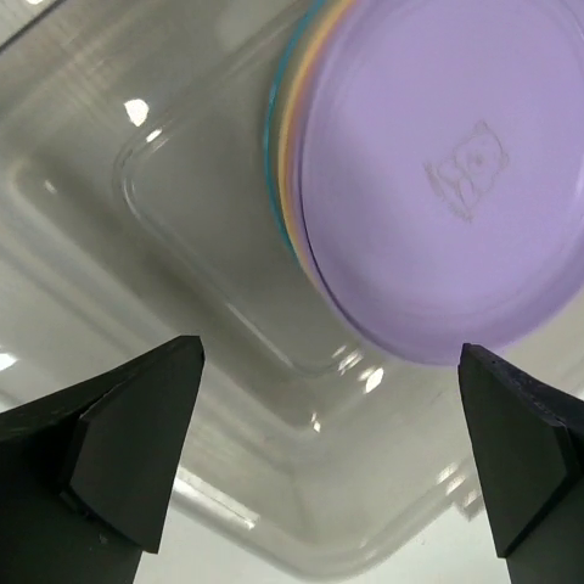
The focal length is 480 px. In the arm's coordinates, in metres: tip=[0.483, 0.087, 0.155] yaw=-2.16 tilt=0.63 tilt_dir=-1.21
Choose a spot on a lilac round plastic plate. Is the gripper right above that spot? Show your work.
Lilac round plastic plate: pixel (475, 145)
Going straight down, the gripper lands at: (242, 241)
Error right in the image ~ 0.108 m
Error up in the image ~ 0.053 m
Image right, in the arm's axes = (cos(yaw), sin(yaw)) = (cos(-2.16), sin(-2.16)) = (-0.556, -0.831)
Image up, in the arm's axes = (-sin(yaw), cos(yaw)) = (0.831, -0.556)
Move = error right * image right + error up * image up = 0.108 * (-0.556, -0.831) + 0.053 * (0.831, -0.556) = (-0.016, -0.119) m
Goal = tip + move = (0.483, 0.087) + (-0.016, -0.119) = (0.467, -0.032) m
Distance to move = sqrt((-0.016)**2 + (-0.119)**2) = 0.120 m
Lined up (within 0.02 m)? 0.120 >= 0.02, so no
